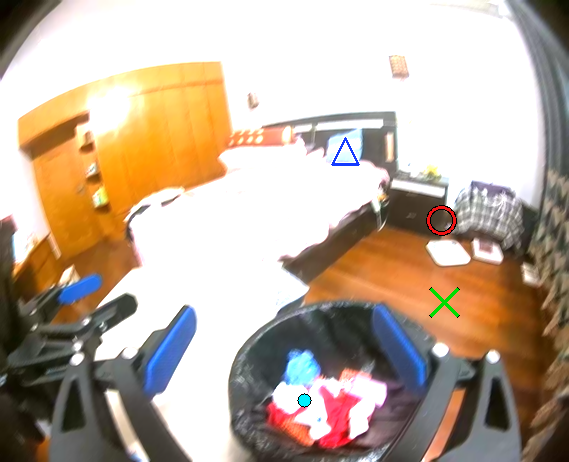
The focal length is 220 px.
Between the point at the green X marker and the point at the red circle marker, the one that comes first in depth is the point at the green X marker.
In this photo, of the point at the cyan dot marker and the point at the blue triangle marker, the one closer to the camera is the point at the cyan dot marker.
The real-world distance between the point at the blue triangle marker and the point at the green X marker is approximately 149.5 centimetres.
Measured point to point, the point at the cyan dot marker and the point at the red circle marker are 164.1 centimetres apart.
